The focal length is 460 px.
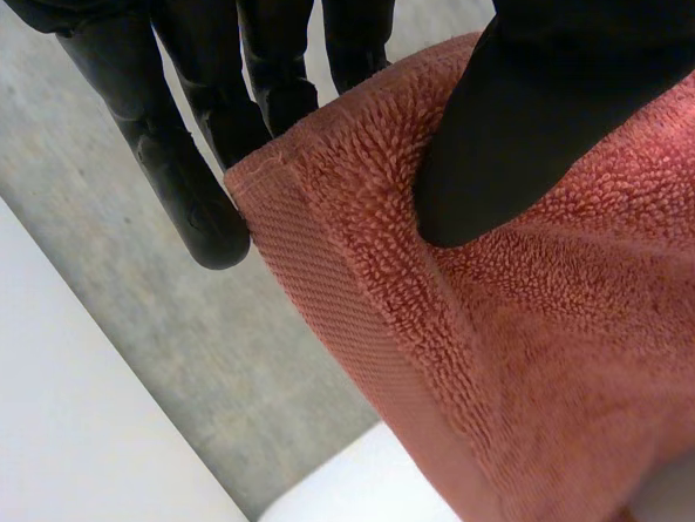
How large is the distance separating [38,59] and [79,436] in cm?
53.1

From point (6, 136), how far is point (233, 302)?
403 millimetres

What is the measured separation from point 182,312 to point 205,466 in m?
0.23

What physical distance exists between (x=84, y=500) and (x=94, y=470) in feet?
0.13

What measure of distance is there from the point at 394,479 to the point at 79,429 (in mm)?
359

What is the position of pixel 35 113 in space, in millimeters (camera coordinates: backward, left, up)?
(-652, 450, 214)

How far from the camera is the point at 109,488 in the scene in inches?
18.80

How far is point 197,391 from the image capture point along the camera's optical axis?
68.5 cm

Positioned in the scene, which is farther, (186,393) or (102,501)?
(186,393)

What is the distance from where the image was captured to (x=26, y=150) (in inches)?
25.68

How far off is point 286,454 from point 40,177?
547 millimetres

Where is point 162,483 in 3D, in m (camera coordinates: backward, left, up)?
(-0.557, 0.227, -0.274)

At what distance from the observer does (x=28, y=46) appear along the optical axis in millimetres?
649

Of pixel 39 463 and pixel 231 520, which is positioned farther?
pixel 231 520

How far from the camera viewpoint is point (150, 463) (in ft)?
1.85

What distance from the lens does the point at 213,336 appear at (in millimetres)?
685

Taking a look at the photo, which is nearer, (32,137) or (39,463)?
(39,463)

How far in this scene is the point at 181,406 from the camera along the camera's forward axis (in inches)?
26.88

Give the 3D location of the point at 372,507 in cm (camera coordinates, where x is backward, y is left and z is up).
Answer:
(-51.8, -2.8, -27.9)

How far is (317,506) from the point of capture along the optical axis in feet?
1.97

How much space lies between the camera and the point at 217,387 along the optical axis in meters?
0.69
